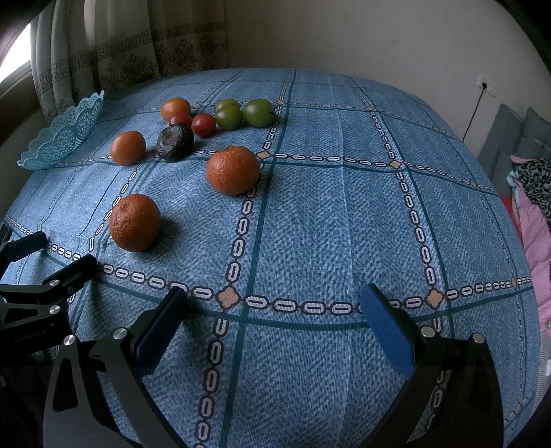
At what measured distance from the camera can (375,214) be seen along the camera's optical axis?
141 millimetres

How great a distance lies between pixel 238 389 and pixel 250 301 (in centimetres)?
4.9

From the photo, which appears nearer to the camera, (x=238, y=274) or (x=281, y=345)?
(x=281, y=345)

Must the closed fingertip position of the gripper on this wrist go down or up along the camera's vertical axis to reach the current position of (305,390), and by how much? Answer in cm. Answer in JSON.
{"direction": "down", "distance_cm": 4.4}

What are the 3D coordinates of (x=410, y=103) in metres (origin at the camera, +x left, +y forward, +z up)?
(-0.261, 0.294, 0.230)

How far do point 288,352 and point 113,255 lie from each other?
5.37 inches

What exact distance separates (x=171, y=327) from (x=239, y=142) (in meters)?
0.173

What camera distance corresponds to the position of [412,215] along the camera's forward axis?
0.455ft

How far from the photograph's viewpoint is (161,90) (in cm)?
32.6

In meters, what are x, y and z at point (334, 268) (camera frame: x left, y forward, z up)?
(-0.035, 0.119, -0.026)

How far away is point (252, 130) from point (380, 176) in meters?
0.138

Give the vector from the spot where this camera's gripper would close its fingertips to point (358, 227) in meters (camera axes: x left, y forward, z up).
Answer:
(-0.055, 0.005, 0.034)

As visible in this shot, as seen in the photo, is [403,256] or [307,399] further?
[403,256]

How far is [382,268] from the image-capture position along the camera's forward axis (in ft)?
0.380

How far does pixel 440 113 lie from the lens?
843 millimetres

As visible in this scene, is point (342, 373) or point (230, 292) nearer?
point (342, 373)

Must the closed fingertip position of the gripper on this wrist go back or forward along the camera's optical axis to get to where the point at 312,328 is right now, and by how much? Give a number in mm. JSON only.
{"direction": "back", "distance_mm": 30}

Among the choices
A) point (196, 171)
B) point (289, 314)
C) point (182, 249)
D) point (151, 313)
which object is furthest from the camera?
point (196, 171)

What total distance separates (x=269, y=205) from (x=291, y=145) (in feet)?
0.257

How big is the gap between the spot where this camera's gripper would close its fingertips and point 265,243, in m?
0.026

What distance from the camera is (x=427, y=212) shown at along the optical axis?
13.8cm

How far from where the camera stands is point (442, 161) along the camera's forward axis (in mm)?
186

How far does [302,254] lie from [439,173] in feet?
0.592

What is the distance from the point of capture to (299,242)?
0.426 ft

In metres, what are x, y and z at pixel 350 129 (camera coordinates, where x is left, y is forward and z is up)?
(-0.086, 0.213, 0.108)

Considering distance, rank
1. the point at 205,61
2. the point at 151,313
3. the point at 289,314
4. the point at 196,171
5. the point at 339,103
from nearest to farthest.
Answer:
the point at 151,313 → the point at 289,314 → the point at 196,171 → the point at 339,103 → the point at 205,61

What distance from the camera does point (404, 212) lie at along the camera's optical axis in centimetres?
14.1
